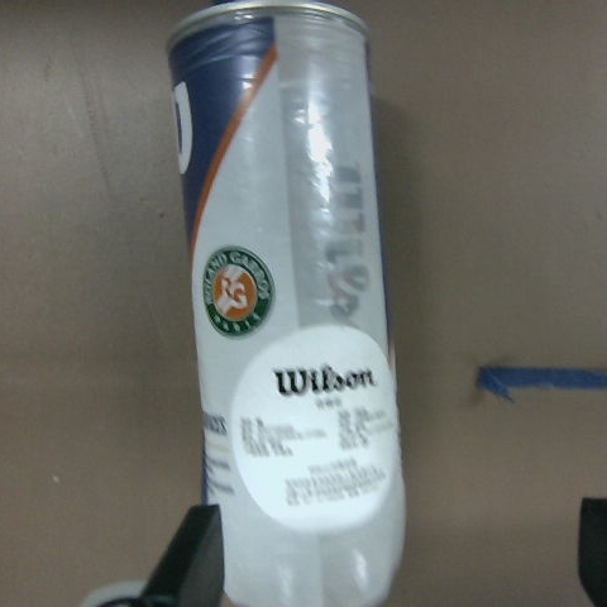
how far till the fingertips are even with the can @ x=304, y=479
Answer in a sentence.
In the pointing direction, the distance still to close between the jaws and the can is 33 millimeters.
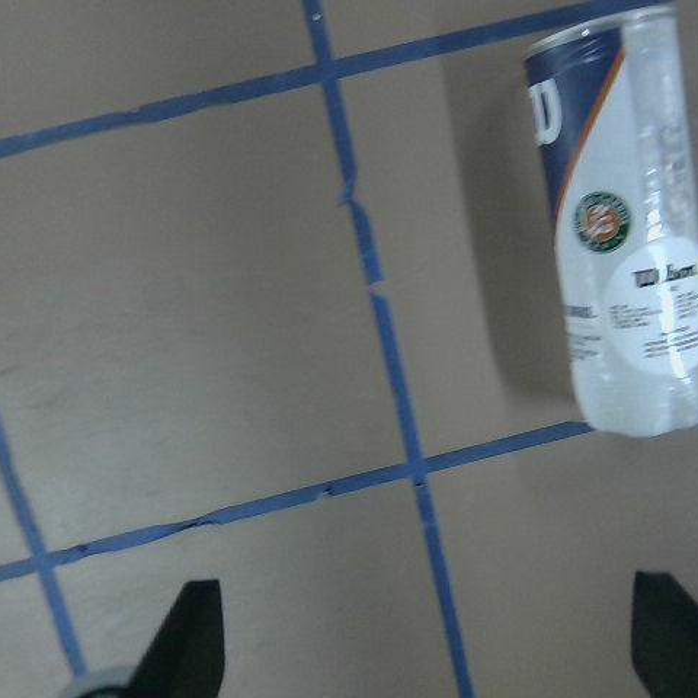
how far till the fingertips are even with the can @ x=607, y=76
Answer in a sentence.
In the pointing direction, the distance still to close between the jaws and the can is 174 millimeters.
